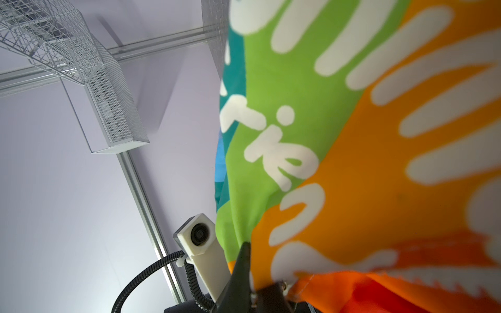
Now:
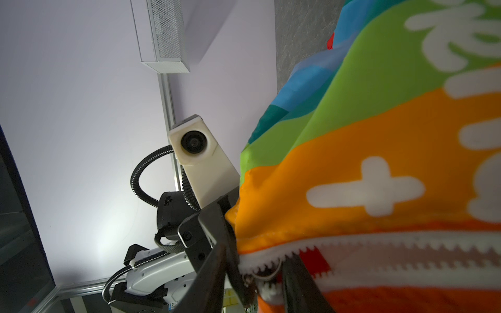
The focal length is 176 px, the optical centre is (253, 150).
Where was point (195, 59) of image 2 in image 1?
[153, 128]
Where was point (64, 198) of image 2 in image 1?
out of view
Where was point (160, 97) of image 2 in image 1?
[124, 174]
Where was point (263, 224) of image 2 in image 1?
moved
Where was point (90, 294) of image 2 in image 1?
out of view
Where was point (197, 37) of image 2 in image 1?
[150, 108]
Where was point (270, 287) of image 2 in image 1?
moved
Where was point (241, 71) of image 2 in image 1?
[200, 126]
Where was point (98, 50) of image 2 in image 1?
[50, 148]
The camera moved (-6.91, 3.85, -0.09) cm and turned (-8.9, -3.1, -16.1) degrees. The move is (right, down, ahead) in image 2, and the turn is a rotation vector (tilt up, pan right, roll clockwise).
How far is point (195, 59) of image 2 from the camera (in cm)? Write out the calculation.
Same point in image 1: (153, 128)
Lens distortion: small, but non-square pixels can throw off triangulation
Depth ~ 59.6 cm
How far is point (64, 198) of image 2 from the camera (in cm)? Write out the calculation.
Same point in image 1: out of view, so can't triangulate
Depth ~ 63.9 cm
